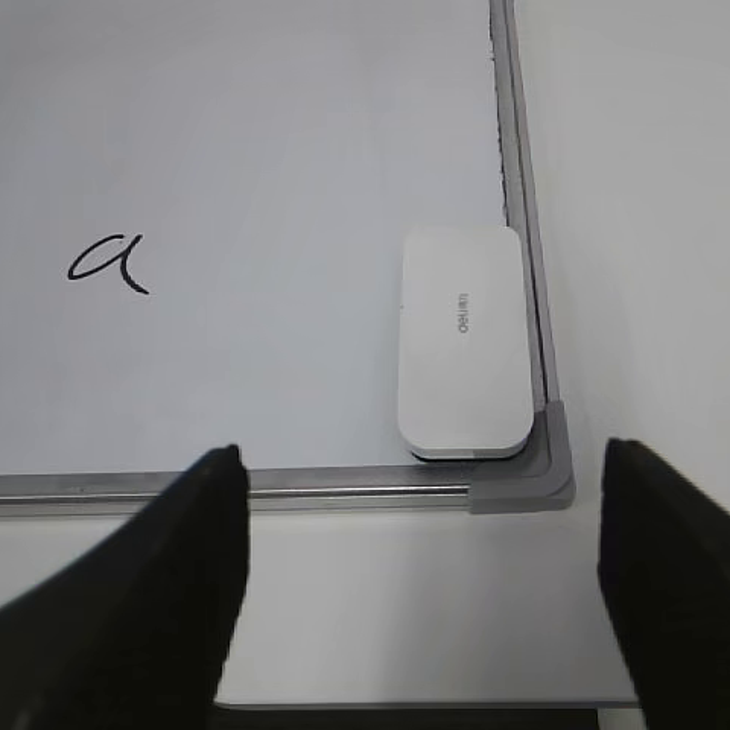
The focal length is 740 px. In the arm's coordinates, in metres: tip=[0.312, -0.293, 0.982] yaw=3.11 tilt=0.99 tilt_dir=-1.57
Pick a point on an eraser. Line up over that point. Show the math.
Eraser: pixel (464, 338)
Where the gripper would land: (436, 683)
Gap right in the picture ≈ 0.016 m
Gap up in the picture ≈ 0.145 m
Picture right, in the arm's axes = (cos(yaw), sin(yaw)) = (cos(3.11), sin(3.11)) = (-1.000, 0.032)
Picture up, in the arm's axes = (-sin(yaw), cos(yaw)) = (-0.032, -1.000)
Move = gap right × picture right + gap up × picture up = 0.016 × (-1.000, 0.032) + 0.145 × (-0.032, -1.000) = (-0.021, -0.144) m
New position = tip + move = (0.312, -0.293) + (-0.021, -0.144) = (0.291, -0.437) m
Distance to move = √((-0.021)² + (-0.144)²) = 0.146 m
Lined up already (within 0.02 m)? 0.146 ≥ 0.02, so no
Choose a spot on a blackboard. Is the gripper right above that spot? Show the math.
Blackboard: pixel (288, 137)
Where the gripper would land: (436, 683)
Gap right in the picture ≈ -0.089 m
Gap up in the picture ≈ 0.326 m
Picture right, in the arm's axes = (cos(yaw), sin(yaw)) = (cos(3.11), sin(3.11)) = (-1.000, 0.032)
Picture up, in the arm's axes = (-sin(yaw), cos(yaw)) = (-0.032, -1.000)
Move = gap right × picture right + gap up × picture up = -0.089 × (-1.000, 0.032) + 0.326 × (-0.032, -1.000) = (0.079, -0.329) m
New position = tip + move = (0.312, -0.293) + (0.079, -0.329) = (0.391, -0.622) m
Distance to move = √(0.079² + (-0.329)²) = 0.338 m
Lined up (within 0.02 m)? 0.338 ≥ 0.02, so no
